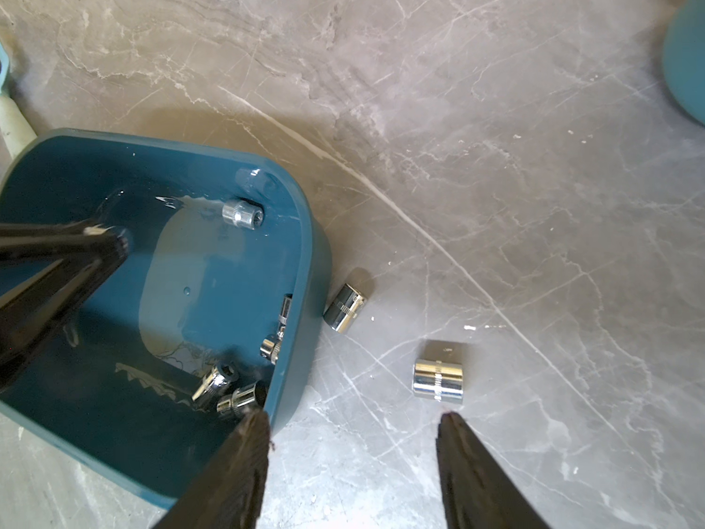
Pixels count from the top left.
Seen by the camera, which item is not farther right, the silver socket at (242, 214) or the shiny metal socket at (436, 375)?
the silver socket
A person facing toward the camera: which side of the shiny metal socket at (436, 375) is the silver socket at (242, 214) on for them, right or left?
right
